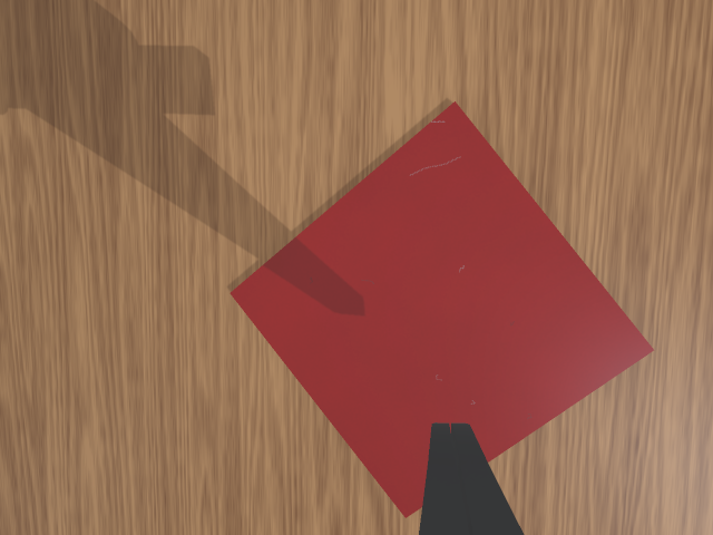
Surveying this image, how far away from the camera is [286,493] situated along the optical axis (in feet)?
0.479

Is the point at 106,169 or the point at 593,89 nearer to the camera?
the point at 593,89

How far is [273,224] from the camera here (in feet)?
0.457

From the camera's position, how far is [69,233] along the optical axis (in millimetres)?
159

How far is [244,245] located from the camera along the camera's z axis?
142mm

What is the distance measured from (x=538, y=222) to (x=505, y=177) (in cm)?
1.8

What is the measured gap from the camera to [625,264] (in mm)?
112

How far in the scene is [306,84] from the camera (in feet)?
0.435

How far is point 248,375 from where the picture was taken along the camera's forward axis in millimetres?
146

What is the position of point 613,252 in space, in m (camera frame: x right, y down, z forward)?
(0.083, -0.005, 0.113)

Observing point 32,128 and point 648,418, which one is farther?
point 32,128

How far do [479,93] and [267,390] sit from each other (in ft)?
0.420

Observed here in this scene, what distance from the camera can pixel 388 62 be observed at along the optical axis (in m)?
0.125

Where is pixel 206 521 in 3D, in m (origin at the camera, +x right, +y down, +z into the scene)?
(-0.057, 0.098, 0.155)

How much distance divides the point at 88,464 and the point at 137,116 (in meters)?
0.138
